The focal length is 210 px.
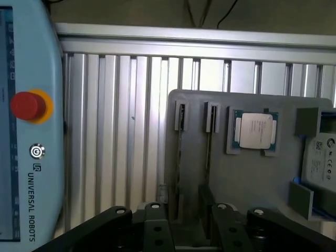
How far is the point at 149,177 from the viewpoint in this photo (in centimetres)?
27.0

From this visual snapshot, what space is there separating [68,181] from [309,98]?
1.071 feet

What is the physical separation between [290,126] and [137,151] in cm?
19.6

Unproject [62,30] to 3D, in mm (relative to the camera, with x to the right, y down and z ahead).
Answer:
(-131, -123, 256)

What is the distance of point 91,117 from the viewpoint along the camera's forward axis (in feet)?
0.873

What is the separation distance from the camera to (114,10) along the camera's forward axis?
0.994m

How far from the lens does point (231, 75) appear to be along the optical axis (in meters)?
0.263

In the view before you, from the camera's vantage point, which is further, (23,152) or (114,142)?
(114,142)

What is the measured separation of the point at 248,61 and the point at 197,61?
66 millimetres

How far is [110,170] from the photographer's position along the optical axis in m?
0.268

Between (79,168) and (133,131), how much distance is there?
3.40 inches

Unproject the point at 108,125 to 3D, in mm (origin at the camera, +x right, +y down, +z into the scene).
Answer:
(-76, -4, 267)

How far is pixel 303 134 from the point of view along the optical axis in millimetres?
252

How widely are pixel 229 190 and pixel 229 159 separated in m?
0.039

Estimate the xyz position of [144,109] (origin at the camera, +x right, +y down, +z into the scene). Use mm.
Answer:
(-30, -24, 267)

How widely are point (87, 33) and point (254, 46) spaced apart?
21.3cm

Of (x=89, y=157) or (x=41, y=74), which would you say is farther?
(x=89, y=157)

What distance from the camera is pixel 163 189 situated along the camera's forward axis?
26.3 centimetres

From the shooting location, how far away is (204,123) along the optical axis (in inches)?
10.10

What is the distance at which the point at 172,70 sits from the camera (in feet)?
0.864

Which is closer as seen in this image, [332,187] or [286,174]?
[332,187]
